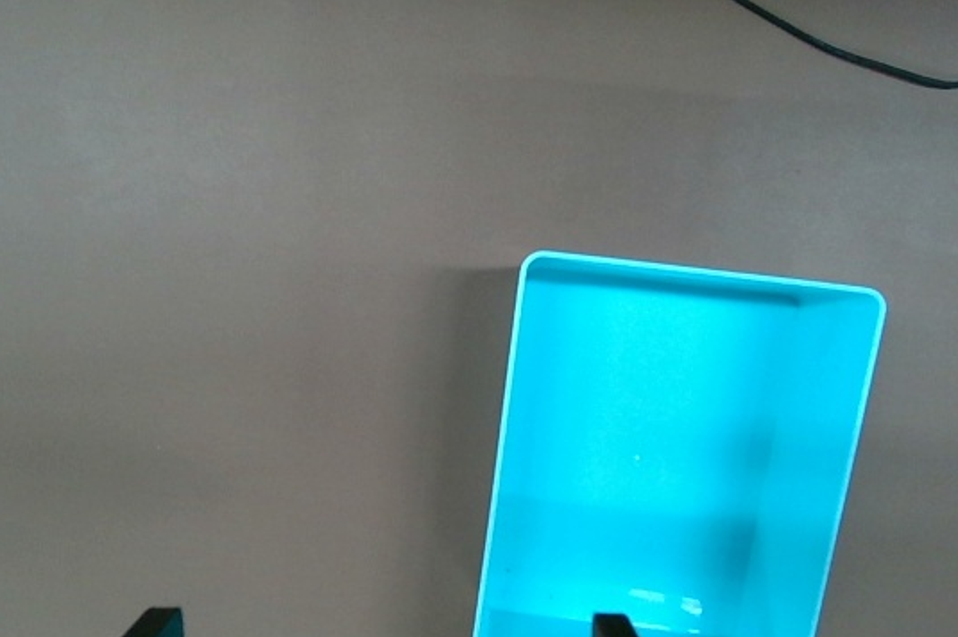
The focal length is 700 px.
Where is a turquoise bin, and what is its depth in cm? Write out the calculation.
Pixel: (683, 405)
Endpoints: (497, 465), (841, 509)
Span in the image = sqrt((841 - 497)^2 + (509 - 465)^2) = 347 px
Real span: about 24.2 cm
Depth = focal length * real span / span in the image = 700 * 24.2 / 347 = 48.8 cm
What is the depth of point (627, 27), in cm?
50.6
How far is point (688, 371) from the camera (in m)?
0.537
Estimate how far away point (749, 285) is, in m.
0.490
